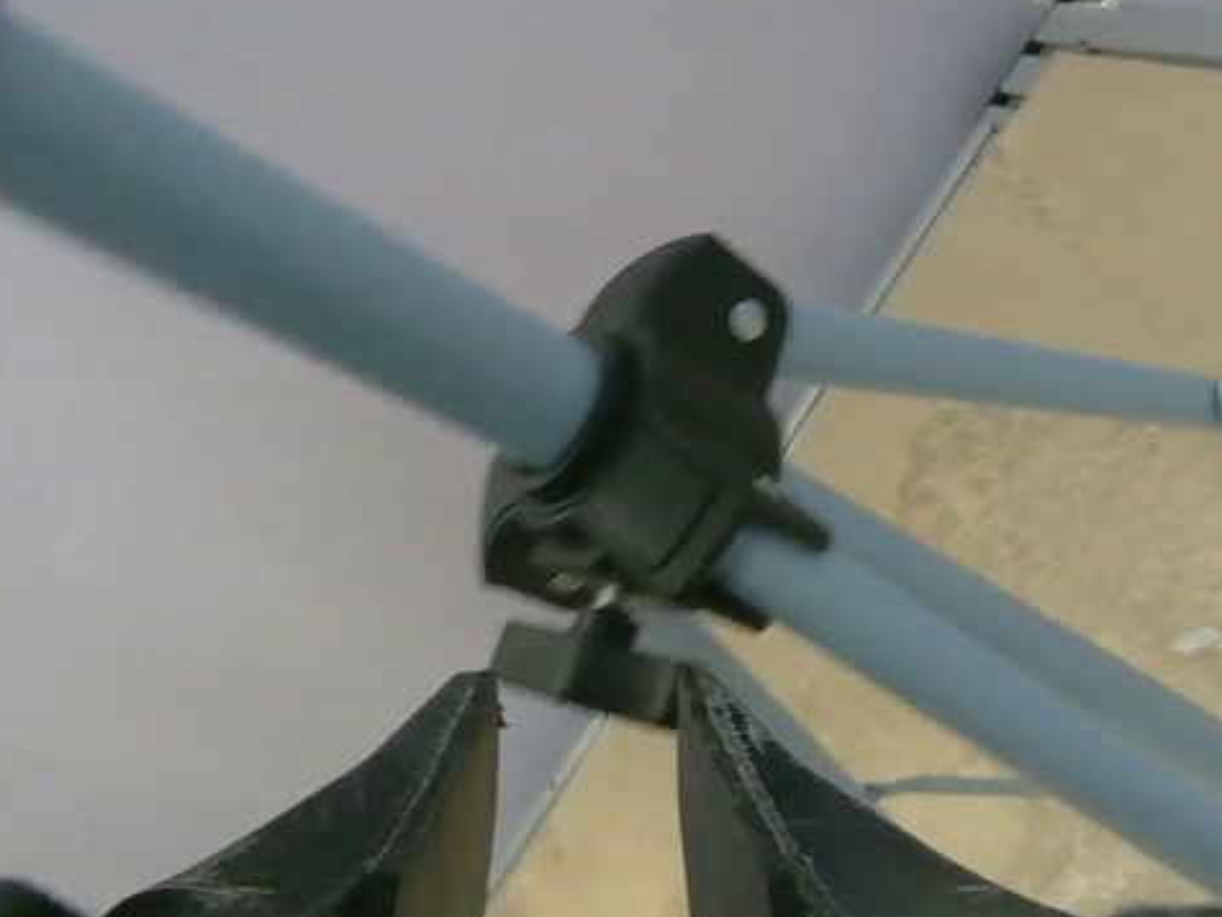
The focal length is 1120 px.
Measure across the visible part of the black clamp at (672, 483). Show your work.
Physical size ~ 6.8 cm
Endpoints: (546, 692), (784, 302)
Size in pixels = sqrt((784 - 546)**2 + (692 - 302)**2) = 457 px
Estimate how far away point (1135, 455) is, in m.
0.438
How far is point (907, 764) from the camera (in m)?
0.472
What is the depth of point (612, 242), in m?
0.572
